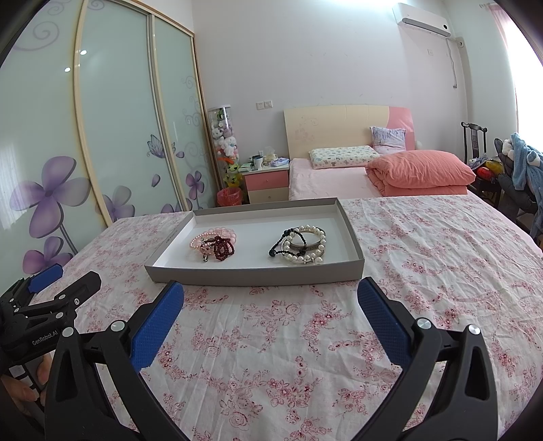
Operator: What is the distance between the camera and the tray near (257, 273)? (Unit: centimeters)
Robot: 25.7 cm, roughly.
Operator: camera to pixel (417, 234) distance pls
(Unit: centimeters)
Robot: Roughly 31.0 cm.
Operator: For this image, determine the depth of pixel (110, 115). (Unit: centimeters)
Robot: I'd say 86.3 cm.
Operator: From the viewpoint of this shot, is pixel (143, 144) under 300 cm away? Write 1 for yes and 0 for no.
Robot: 1
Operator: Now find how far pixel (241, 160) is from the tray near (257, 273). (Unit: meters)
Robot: Straight line: 2.240 m.
